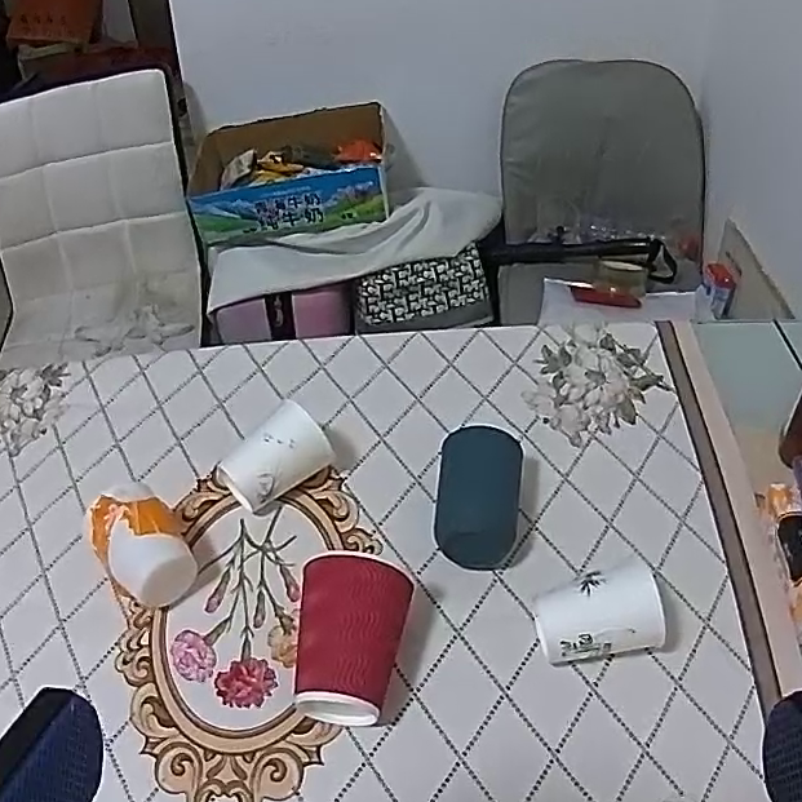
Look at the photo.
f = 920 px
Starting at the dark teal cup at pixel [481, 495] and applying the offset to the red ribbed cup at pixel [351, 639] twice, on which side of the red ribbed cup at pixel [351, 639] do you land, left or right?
Left
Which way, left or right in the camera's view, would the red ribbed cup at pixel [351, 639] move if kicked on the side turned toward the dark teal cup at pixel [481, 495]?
Left
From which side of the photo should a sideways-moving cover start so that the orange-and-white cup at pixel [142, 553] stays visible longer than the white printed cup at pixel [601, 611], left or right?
Right
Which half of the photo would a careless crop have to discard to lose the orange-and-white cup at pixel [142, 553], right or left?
Left
